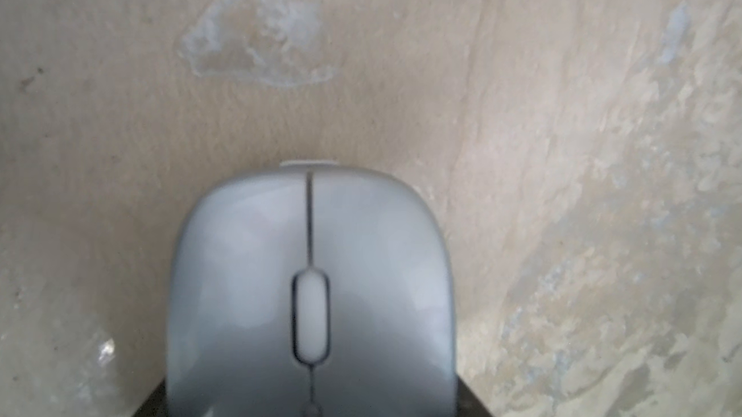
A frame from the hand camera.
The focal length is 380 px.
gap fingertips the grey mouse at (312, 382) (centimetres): 3.2
